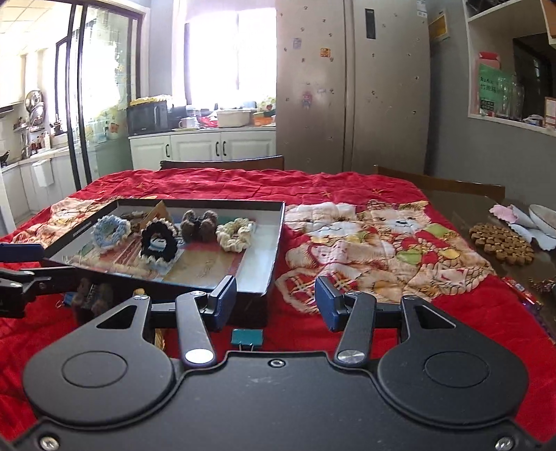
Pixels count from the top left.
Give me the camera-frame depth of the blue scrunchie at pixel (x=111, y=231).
approximately 34.7 centimeters

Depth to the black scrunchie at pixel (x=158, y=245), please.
approximately 31.7 centimeters

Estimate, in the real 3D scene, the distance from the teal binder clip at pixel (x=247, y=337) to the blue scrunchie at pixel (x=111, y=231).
approximately 28.7 centimeters

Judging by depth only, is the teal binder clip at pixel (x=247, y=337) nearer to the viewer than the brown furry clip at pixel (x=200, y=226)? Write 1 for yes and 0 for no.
1

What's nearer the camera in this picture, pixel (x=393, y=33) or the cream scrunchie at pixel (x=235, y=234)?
the cream scrunchie at pixel (x=235, y=234)

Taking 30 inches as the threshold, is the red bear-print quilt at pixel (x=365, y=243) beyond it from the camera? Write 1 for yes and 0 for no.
0

